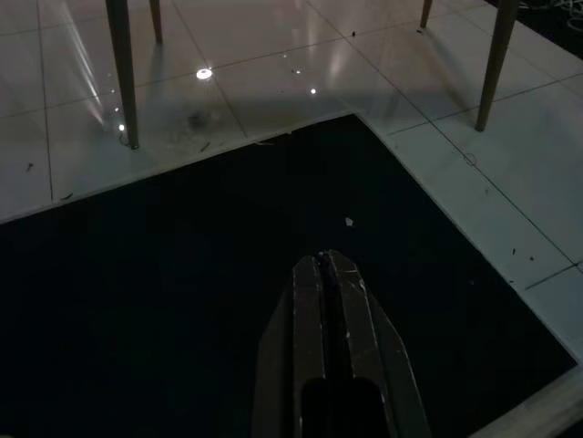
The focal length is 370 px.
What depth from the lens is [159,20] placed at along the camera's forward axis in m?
1.28

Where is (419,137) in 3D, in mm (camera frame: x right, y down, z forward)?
(357, -234, 1072)

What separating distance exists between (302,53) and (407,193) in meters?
0.68

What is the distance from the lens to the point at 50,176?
955 millimetres

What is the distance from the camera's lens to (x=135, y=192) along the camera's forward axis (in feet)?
3.04

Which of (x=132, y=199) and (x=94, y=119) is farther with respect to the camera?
(x=94, y=119)

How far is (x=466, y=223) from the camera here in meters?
0.91

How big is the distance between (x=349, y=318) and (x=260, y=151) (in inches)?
37.98

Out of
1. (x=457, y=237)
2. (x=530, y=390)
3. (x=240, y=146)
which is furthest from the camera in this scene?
(x=240, y=146)

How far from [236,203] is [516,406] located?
70.9cm

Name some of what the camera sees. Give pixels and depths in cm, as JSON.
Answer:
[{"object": "white scrap", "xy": [349, 221], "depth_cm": 89.4}]

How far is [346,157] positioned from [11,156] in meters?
0.90

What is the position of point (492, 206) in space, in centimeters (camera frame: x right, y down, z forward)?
(49.8, -3.1, 94.0)

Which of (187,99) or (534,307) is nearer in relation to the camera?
(534,307)

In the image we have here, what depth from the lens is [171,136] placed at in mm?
1043

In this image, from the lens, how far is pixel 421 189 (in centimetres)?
95.9

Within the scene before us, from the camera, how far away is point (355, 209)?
0.91 m

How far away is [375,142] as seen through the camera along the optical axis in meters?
1.05
